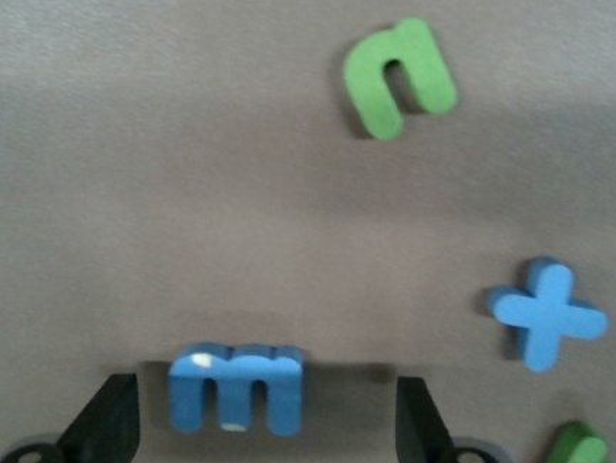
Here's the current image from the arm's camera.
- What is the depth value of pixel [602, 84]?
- 13.9 centimeters.
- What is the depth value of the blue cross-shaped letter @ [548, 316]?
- 14.6 centimeters.
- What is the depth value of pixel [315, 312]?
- 15.4 centimeters.
